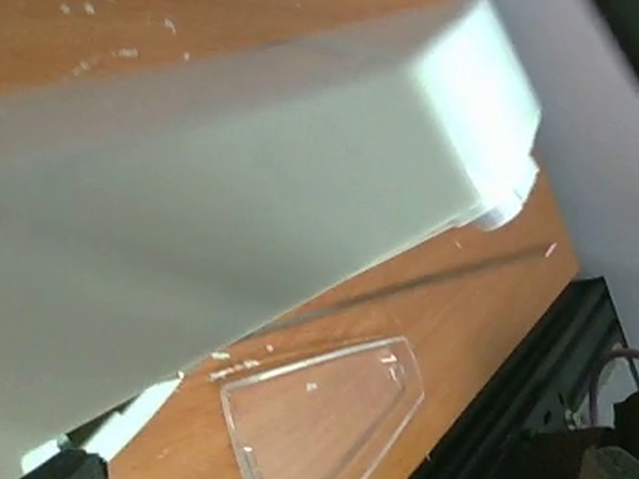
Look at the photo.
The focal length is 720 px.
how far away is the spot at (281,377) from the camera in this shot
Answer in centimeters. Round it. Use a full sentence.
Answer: The estimated depth of the spot at (281,377) from the camera is 35 centimeters.
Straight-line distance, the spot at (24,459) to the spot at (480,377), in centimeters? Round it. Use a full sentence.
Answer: The spot at (24,459) and the spot at (480,377) sit about 37 centimeters from each other.
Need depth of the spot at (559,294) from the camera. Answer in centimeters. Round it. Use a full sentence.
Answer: The range from the camera to the spot at (559,294) is 66 centimeters.
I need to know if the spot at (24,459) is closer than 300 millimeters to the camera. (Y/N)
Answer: Y
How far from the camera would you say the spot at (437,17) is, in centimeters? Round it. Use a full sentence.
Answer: The spot at (437,17) has a depth from the camera of 12 centimeters.
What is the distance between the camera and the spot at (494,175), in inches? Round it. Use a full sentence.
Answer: Along the camera's viewing axis, the spot at (494,175) is 4 inches out.
